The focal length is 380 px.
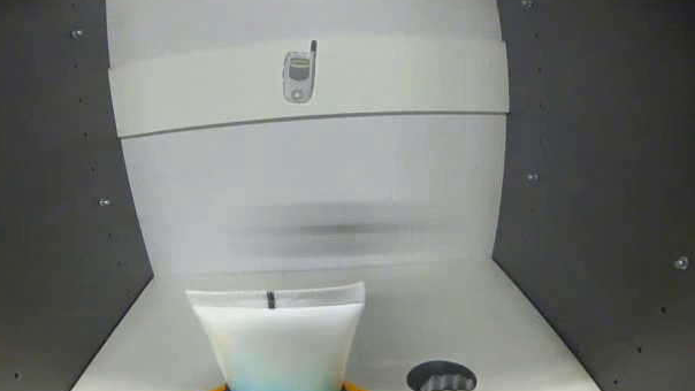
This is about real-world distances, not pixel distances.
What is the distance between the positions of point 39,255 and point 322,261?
0.23 meters

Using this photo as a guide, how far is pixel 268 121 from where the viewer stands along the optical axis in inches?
11.45

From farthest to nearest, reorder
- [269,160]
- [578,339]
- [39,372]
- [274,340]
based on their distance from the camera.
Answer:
[269,160]
[578,339]
[39,372]
[274,340]

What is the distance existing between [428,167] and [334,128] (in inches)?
3.44

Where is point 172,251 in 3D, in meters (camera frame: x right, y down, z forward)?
(-0.161, 0.058, 0.318)

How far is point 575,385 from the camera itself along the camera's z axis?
0.18 m

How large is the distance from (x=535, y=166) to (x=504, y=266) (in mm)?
114

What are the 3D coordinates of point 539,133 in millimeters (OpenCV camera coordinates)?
(146, -56, 258)

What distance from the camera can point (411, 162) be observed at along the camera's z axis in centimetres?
31.2

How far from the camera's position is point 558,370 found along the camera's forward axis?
0.19 metres

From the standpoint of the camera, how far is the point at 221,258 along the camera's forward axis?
325 millimetres

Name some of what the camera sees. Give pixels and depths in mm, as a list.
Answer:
- soft tube [282, 353]: 95 mm
- pale back wall [305, 192]: 312 mm
- white shelf [420, 83]: 292 mm

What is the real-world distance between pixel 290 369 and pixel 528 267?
248 millimetres

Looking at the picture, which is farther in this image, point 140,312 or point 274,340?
point 140,312

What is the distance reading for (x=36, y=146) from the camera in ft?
0.56

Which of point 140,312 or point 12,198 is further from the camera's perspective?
point 140,312

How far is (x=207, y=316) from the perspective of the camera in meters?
0.09

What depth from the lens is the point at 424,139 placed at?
307 mm
